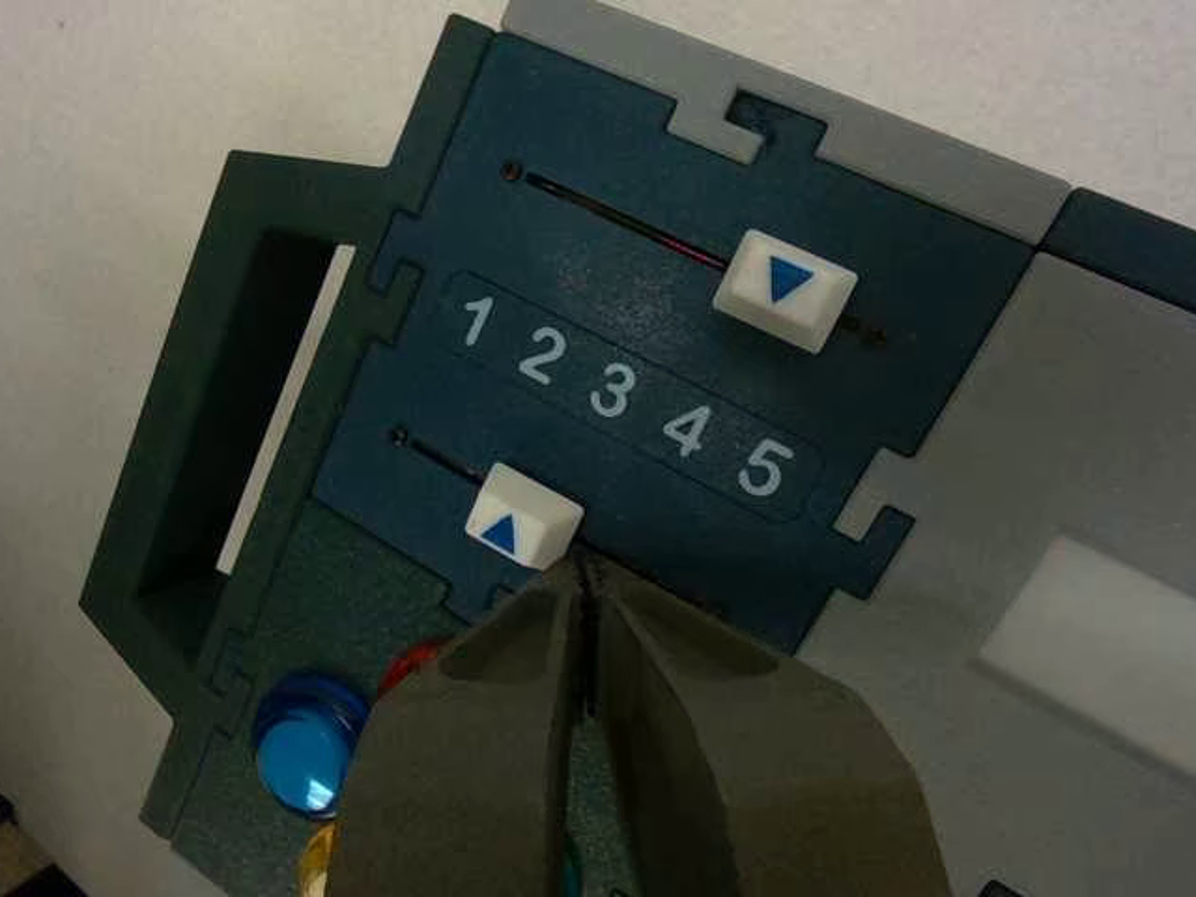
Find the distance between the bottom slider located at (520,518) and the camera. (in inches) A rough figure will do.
Maybe 6 in.

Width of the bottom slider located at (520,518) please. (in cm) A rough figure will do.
About 2 cm across.

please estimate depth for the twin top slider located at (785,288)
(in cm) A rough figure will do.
Around 12 cm.

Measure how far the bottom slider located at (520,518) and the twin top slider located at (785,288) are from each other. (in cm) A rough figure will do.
Looks like 6 cm.

